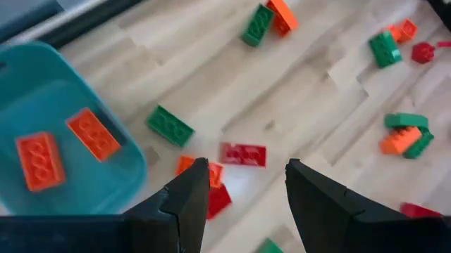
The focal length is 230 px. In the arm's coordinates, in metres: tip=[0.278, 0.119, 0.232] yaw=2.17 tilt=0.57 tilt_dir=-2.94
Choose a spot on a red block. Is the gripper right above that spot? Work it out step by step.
Red block: at (242, 154)
Where the gripper would land: (196, 168)
Error right in the image ≈ 0.065 m
Error up in the image ≈ 0.021 m
Image right, in the arm's axes = (cos(yaw), sin(yaw)) = (cos(2.17), sin(2.17)) = (-0.564, 0.826)
Image up, in the arm's axes = (-sin(yaw), cos(yaw)) = (-0.826, -0.564)
Move = error right × image right + error up × image up = 0.065 × (-0.564, 0.826) + 0.021 × (-0.826, -0.564) = (-0.054, 0.042) m
New position = tip + move = (0.278, 0.119) + (-0.054, 0.042) = (0.224, 0.161) m
Length of the move = √((-0.054)² + 0.042²) = 0.068 m
Lined up (within 0.02 m)? 0.068 ≥ 0.02, so no
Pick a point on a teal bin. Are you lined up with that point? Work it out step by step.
Teal bin: at (63, 91)
Where the gripper would land: (196, 168)
Error right in the image ≈ -0.184 m
Error up in the image ≈ 0.104 m
Image right, in the arm's axes = (cos(yaw), sin(yaw)) = (cos(2.17), sin(2.17)) = (-0.564, 0.826)
Image up, in the arm's axes = (-sin(yaw), cos(yaw)) = (-0.826, -0.564)
Move = error right × image right + error up × image up = -0.184 × (-0.564, 0.826) + 0.104 × (-0.826, -0.564) = (0.018, -0.211) m
New position = tip + move = (0.278, 0.119) + (0.018, -0.211) = (0.296, -0.092) m
Length of the move = √(0.018² + (-0.211)²) = 0.212 m
Lined up (within 0.02 m)? 0.212 ≥ 0.02, so no
